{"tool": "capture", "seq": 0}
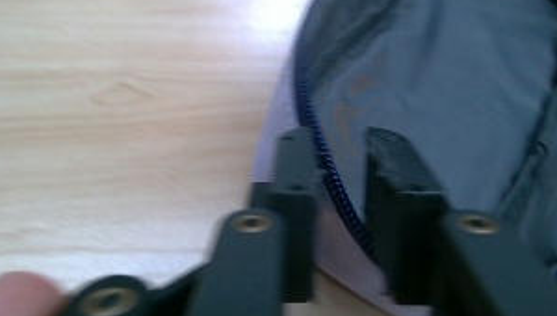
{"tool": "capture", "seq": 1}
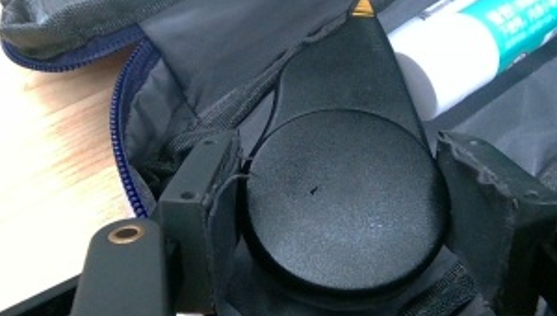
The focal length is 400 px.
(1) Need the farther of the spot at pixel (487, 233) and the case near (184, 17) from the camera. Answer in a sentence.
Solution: Of the spot at pixel (487, 233) and the case near (184, 17), the one sitting further away is the case near (184, 17).
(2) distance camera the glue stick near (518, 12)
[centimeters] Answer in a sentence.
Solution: Looking through the camera, the glue stick near (518, 12) is about 12.1cm away.
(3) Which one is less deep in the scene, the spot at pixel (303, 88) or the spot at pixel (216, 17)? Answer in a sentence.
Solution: When the spot at pixel (303, 88) and the spot at pixel (216, 17) are compared by distance to the camera, the closer is the spot at pixel (303, 88).
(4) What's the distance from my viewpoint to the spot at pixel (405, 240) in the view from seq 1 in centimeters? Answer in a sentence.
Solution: The camera depth at the spot at pixel (405, 240) in the view from seq 1 is 8.1cm.
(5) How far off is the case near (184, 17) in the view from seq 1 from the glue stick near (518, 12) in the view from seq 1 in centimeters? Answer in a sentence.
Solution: In the real scene, the glue stick near (518, 12) in the view from seq 1 and the case near (184, 17) in the view from seq 1 are separated by 10.4cm, point to point.
